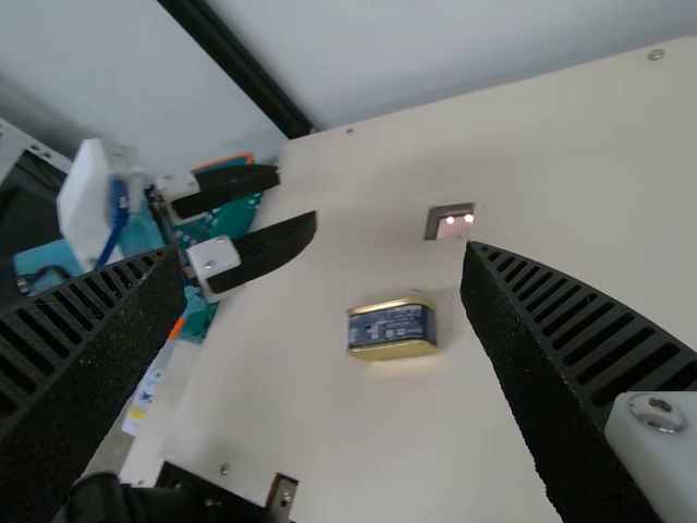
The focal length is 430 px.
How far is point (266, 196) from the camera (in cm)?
79.2
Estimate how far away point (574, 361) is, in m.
0.077
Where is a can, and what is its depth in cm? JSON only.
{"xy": [392, 330], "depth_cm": 45.1}
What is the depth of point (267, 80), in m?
0.737
